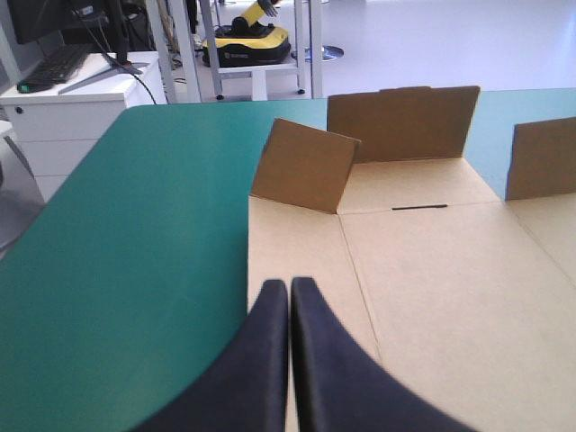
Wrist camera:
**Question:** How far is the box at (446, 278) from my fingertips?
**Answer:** Approximately 27.4 cm.

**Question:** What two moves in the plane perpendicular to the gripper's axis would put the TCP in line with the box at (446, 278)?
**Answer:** 13.1 cm to the right, then 11.9 cm down.

